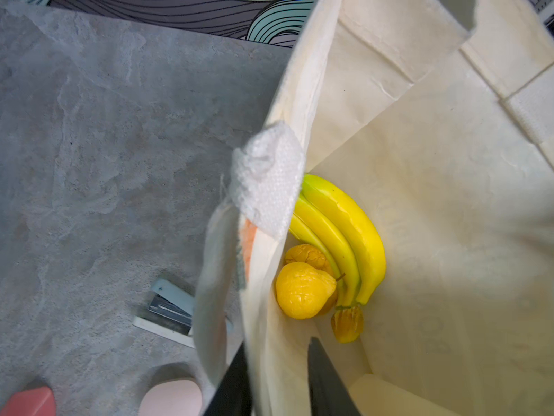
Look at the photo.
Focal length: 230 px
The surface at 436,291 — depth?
25.4 centimetres, roughly.

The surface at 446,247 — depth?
24.4 centimetres, roughly.

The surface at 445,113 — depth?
18.1 centimetres, roughly.

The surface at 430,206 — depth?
24.2 centimetres, roughly.

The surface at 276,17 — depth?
49.2 centimetres, roughly.

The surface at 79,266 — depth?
27.6 centimetres, roughly.

